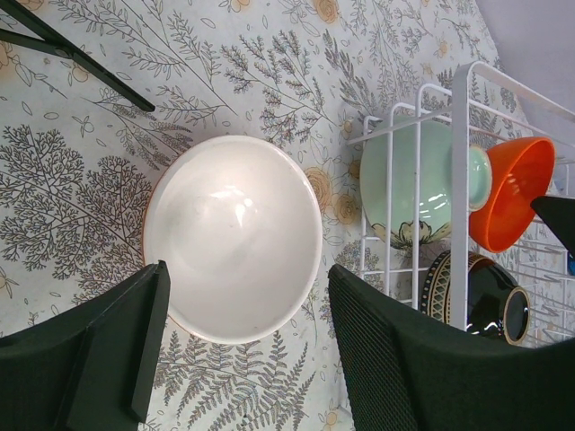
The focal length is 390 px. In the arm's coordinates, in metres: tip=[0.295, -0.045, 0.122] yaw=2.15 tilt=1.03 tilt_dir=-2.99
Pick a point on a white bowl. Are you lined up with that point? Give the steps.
White bowl: at (232, 222)
Spot straight below the gripper: (156, 254)
Offset right in the image ~ 0.059 m
Offset up in the image ~ 0.020 m
Image right, in the arm's axes = (cos(yaw), sin(yaw)) = (cos(2.15), sin(2.15)) = (-0.547, 0.837)
Image up, in the arm's axes = (-sin(yaw), cos(yaw)) = (-0.837, -0.547)
Move = offset right * image right + offset up * image up = 0.059 * (-0.547, 0.837) + 0.020 * (-0.837, -0.547) = (-0.049, 0.038) m
Target = tip + move = (0.295, -0.045) + (-0.049, 0.038) = (0.246, -0.007) m
Distance to move = sqrt((-0.049)**2 + 0.038**2) = 0.062 m
Lined up (within 0.02 m)? 0.062 >= 0.02, so no
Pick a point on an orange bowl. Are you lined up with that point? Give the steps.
Orange bowl: at (520, 157)
Spot straight below the gripper: (156, 254)
Offset right in the image ~ 0.286 m
Offset up in the image ~ 0.076 m
Image right, in the arm's axes = (cos(yaw), sin(yaw)) = (cos(2.15), sin(2.15)) = (-0.547, 0.837)
Image up, in the arm's axes = (-sin(yaw), cos(yaw)) = (-0.837, -0.547)
Move = offset right * image right + offset up * image up = 0.286 * (-0.547, 0.837) + 0.076 * (-0.837, -0.547) = (-0.220, 0.198) m
Target = tip + move = (0.295, -0.045) + (-0.220, 0.198) = (0.075, 0.153) m
Distance to move = sqrt((-0.220)**2 + 0.198**2) = 0.296 m
Lined up (within 0.02 m)? 0.296 >= 0.02, so no
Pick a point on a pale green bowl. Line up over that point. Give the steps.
Pale green bowl: at (436, 132)
Spot straight below the gripper: (156, 254)
Offset right in the image ~ 0.194 m
Offset up in the image ~ 0.088 m
Image right, in the arm's axes = (cos(yaw), sin(yaw)) = (cos(2.15), sin(2.15)) = (-0.547, 0.837)
Image up, in the arm's axes = (-sin(yaw), cos(yaw)) = (-0.837, -0.547)
Move = offset right * image right + offset up * image up = 0.194 * (-0.547, 0.837) + 0.088 * (-0.837, -0.547) = (-0.180, 0.114) m
Target = tip + move = (0.295, -0.045) + (-0.180, 0.114) = (0.115, 0.069) m
Distance to move = sqrt((-0.180)**2 + 0.114**2) = 0.213 m
Lined up before the move (within 0.02 m)? 0.213 >= 0.02, so no
